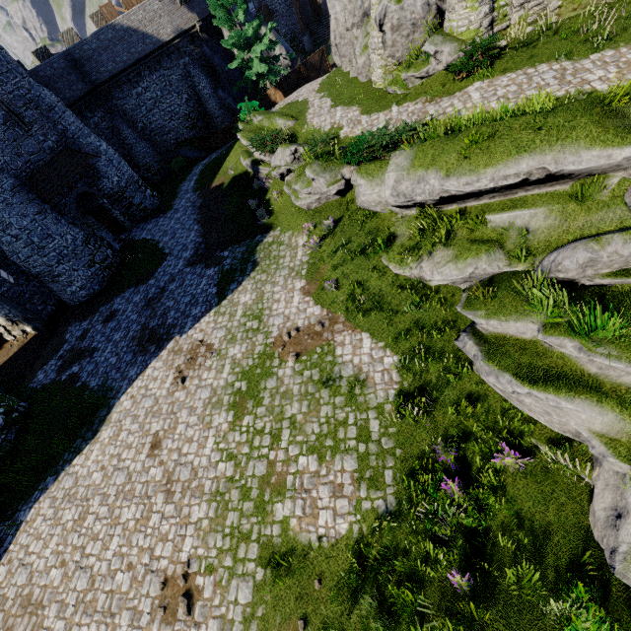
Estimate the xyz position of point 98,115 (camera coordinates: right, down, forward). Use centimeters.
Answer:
(-1854, -1703, 2691)

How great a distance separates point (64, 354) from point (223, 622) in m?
17.1

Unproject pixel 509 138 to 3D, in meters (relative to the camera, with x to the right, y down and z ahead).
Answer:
(5.07, -4.63, 8.26)

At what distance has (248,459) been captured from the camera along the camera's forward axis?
970cm

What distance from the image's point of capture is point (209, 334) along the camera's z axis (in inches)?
545

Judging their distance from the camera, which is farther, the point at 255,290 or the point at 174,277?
the point at 174,277

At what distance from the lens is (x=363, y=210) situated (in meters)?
14.0

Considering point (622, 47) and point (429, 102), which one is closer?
point (622, 47)

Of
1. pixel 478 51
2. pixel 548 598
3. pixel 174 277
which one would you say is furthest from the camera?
pixel 174 277

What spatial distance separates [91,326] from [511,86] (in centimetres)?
2350

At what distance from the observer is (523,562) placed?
235 inches

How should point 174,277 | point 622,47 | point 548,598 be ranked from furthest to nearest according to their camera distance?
point 174,277, point 622,47, point 548,598

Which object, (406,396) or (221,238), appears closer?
(406,396)

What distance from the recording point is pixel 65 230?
64.9 feet

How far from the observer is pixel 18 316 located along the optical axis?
21.1 metres

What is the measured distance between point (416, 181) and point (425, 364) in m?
5.85

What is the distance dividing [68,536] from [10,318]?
17929 mm

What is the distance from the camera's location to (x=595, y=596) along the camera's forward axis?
16.8 ft

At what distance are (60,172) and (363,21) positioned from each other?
69.6ft

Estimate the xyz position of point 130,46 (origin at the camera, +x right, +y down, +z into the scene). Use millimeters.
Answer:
(-15079, -21914, 25734)

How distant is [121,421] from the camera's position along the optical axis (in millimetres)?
12703

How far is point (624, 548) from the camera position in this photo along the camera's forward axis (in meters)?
4.90

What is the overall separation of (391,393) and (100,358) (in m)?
15.4
